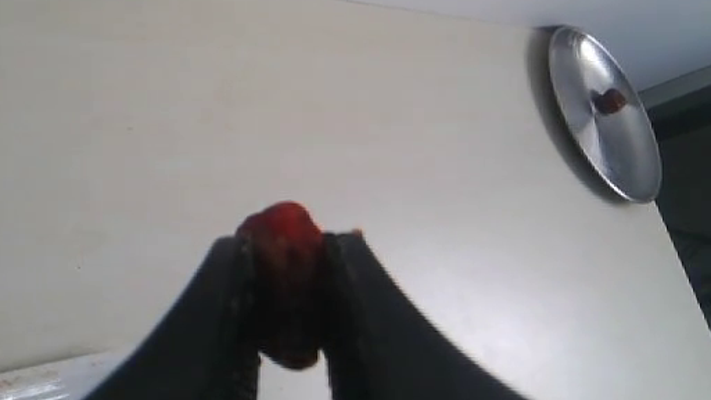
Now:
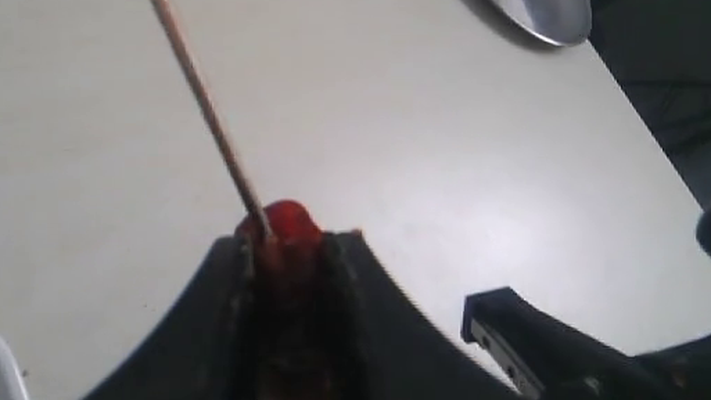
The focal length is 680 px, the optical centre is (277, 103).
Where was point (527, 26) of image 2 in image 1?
[603, 174]
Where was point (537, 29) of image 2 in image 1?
[611, 179]
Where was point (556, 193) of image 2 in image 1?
[608, 340]
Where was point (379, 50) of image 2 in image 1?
[480, 174]
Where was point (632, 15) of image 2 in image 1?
[668, 162]
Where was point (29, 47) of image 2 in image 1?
[222, 122]
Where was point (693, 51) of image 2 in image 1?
out of view
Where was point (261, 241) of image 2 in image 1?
on the gripper
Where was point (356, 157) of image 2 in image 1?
[451, 271]
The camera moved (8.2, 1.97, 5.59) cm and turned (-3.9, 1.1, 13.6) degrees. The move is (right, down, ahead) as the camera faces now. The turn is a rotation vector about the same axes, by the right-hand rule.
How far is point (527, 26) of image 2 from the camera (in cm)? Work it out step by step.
In image 1: (603, 174)
Lens distortion: small
Without the rotation = (603, 174) rotated by (3.9, -1.1, -13.6) degrees = (589, 51)
Shift in x = 589 - 527 = 62 px
Pixels from centre = 589 - 277 = 312 px
Depth = (focal length * move right - pixels from centre * move ahead) / shift = (680 * 8.2 - 312 * 5.59) / 62 = (5576 - 1744.08) / 62 = 3831.92 / 62 = 61.8 cm
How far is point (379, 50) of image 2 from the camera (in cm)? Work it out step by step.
In image 1: (480, 174)
Lens distortion: small
Without the rotation = (480, 174) rotated by (3.9, -1.1, -13.6) degrees = (471, 80)
Shift in x = 471 - 379 = 92 px
Pixels from centre = 471 - 277 = 194 px
Depth = (focal length * move right - pixels from centre * move ahead) / shift = (680 * 8.2 - 194 * 5.59) / 92 = (5576 - 1084.46) / 92 = 4491.54 / 92 = 48.8 cm
